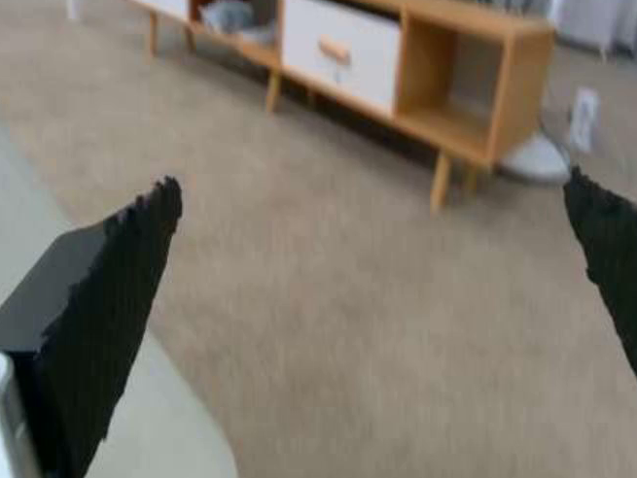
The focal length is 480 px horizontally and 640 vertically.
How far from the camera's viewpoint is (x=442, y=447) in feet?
2.410

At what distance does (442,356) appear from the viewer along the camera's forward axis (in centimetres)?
88.2

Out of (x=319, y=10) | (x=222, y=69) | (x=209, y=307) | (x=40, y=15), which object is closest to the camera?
(x=209, y=307)

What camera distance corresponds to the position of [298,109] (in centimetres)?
179.1

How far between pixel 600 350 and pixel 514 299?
17.9 centimetres

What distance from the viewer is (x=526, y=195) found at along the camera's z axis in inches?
56.55

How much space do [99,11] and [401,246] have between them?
2.301 meters

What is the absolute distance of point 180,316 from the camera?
893 mm

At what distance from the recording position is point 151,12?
202.6 cm

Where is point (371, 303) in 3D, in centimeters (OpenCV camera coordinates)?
(11.0, 9.8, 97.7)

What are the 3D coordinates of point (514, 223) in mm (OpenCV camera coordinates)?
(547, -32, 1300)

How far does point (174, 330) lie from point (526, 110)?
97.2 cm

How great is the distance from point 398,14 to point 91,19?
190.6cm

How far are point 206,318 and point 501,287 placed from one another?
64.3cm

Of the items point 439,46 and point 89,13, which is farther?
point 89,13

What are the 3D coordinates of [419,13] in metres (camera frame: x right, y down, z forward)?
(0.267, -0.448, 1.218)

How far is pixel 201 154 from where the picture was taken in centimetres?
141.4

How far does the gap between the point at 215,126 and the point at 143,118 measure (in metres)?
0.234

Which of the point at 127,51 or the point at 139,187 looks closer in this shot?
the point at 139,187

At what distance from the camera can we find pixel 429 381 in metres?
0.834

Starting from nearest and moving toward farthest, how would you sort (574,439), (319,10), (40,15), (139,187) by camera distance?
1. (574,439)
2. (139,187)
3. (319,10)
4. (40,15)

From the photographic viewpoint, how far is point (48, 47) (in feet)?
6.722

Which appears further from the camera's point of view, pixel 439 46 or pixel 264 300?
pixel 439 46
